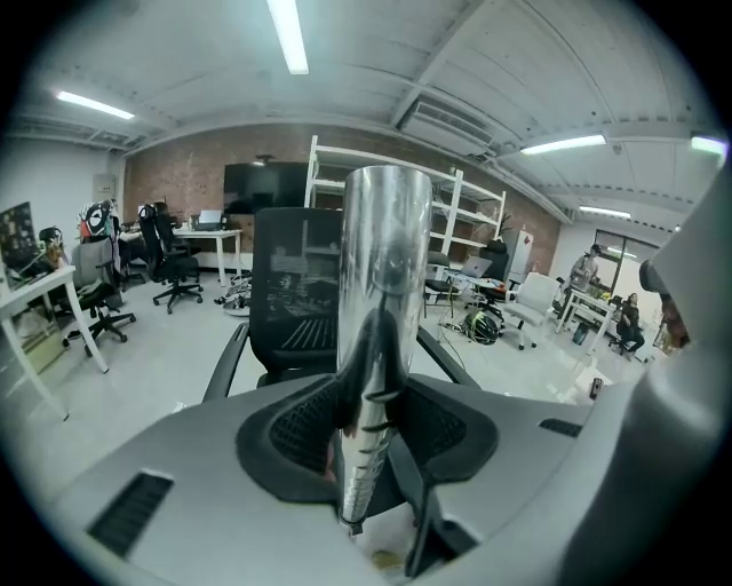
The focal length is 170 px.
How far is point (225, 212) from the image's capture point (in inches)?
81.80

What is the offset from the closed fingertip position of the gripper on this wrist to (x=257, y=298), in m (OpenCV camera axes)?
(-0.315, -0.033, 0.342)

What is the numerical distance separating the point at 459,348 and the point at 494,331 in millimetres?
607

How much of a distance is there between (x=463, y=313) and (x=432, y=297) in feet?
1.895

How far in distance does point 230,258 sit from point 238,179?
4.570 ft

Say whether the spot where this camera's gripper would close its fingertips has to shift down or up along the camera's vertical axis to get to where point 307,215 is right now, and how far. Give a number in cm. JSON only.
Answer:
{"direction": "up", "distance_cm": 29.4}

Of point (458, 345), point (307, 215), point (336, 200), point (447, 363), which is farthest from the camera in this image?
point (336, 200)

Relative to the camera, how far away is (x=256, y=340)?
44.6 centimetres

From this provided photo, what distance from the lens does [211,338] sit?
124.7cm

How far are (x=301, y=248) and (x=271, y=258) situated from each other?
9.3 centimetres

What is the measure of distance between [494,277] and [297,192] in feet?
11.060

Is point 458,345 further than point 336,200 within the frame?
No

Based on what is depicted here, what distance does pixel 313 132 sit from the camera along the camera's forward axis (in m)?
2.226

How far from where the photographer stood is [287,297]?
49.2 cm

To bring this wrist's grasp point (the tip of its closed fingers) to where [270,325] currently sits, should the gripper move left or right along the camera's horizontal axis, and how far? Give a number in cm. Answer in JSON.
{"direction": "left", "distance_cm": 28.5}

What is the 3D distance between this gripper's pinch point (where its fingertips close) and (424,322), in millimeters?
2149

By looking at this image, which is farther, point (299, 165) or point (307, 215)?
point (299, 165)

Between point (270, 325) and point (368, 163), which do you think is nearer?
point (270, 325)

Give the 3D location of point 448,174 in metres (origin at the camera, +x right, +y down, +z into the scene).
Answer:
(1.618, -2.247, 2.786)

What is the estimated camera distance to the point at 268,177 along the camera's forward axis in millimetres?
2019

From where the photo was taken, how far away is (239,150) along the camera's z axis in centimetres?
207.7

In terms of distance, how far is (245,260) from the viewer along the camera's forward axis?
8.921 feet

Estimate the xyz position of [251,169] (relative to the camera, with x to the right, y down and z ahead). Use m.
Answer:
(-1.629, -1.735, 1.920)

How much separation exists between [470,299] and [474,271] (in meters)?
1.844

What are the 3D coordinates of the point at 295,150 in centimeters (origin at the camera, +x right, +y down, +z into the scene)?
(-114.0, -231.8, 228.5)

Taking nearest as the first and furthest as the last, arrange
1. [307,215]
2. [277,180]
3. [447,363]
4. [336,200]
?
1. [447,363]
2. [307,215]
3. [277,180]
4. [336,200]

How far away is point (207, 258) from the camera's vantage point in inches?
99.50
